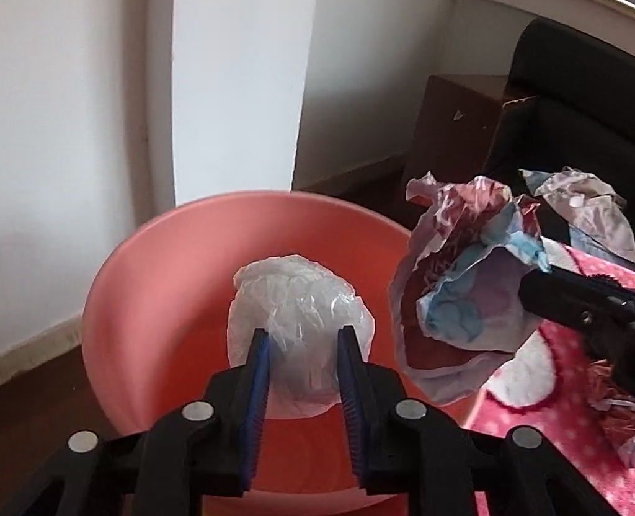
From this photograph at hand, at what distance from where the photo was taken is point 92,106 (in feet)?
1.639

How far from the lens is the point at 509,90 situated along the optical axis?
84.2 cm

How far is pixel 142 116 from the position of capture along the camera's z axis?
580 millimetres

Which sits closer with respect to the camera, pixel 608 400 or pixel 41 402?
pixel 608 400

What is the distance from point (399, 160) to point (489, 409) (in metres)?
1.508

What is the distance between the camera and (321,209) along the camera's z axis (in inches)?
11.44

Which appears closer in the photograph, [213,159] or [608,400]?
[608,400]

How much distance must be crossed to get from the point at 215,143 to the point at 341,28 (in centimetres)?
62.9

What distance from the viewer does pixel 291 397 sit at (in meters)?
0.122

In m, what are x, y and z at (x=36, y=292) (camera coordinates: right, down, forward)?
(-0.534, 0.071, 0.586)

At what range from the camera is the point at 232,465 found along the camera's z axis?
67mm

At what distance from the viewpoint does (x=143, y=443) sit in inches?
2.67

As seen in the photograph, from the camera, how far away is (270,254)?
0.309 metres

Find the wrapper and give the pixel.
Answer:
(457, 293)

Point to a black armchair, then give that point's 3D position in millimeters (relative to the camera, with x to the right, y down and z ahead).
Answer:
[612, 132], at (920, -376, 877)

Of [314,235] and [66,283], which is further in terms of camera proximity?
[66,283]

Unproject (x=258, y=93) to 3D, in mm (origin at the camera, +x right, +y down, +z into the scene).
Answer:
(-99, -279, 605)

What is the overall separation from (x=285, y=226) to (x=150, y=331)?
5.14 inches

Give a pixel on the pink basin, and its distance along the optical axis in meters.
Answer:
(140,293), 0.232 meters

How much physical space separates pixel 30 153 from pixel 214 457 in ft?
2.006
